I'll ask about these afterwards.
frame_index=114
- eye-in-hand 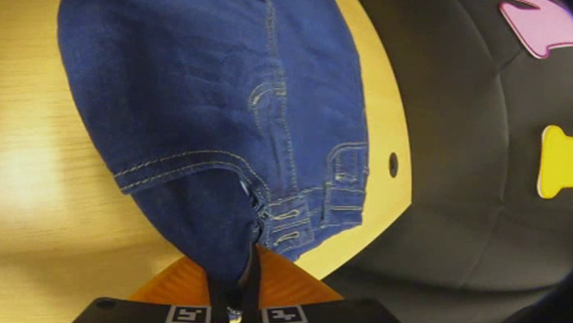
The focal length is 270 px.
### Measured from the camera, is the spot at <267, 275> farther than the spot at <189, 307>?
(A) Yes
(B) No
A

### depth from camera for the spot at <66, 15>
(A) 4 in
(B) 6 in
A

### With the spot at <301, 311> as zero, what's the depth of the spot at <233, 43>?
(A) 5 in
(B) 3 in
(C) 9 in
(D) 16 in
A

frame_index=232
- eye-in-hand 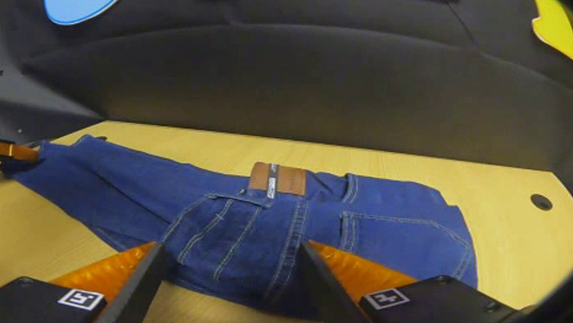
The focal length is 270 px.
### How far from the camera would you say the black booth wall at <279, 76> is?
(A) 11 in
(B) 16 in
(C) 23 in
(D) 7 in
B

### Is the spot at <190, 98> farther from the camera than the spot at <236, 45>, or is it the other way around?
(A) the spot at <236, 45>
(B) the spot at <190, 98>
B

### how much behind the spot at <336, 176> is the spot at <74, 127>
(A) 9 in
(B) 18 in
A

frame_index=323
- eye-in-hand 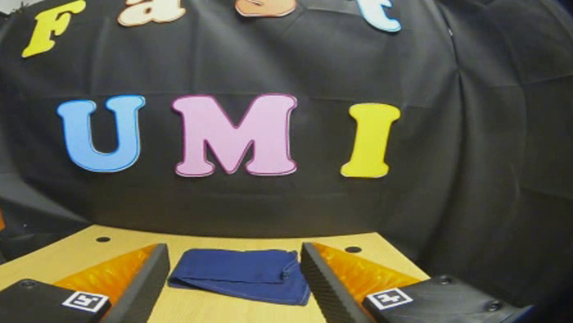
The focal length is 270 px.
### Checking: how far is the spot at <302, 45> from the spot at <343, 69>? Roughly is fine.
6 in

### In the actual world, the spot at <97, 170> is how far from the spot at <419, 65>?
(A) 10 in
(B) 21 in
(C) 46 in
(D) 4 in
C

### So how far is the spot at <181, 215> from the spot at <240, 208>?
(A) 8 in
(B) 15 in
A

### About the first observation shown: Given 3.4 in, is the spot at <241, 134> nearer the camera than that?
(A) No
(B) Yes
A

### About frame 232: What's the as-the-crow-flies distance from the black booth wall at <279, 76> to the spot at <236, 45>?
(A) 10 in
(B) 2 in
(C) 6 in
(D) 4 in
D

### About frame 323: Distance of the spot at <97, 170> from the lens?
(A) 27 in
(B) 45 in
A

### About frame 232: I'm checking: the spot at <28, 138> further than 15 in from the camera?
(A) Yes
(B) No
A

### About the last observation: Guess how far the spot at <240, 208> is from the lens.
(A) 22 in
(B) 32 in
B

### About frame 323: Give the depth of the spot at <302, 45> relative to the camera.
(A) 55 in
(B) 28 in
B

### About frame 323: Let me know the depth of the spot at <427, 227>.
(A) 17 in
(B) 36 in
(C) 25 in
B

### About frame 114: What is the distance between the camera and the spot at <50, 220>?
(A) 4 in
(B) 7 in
A

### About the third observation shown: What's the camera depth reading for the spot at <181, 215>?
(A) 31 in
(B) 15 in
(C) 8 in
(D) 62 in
A

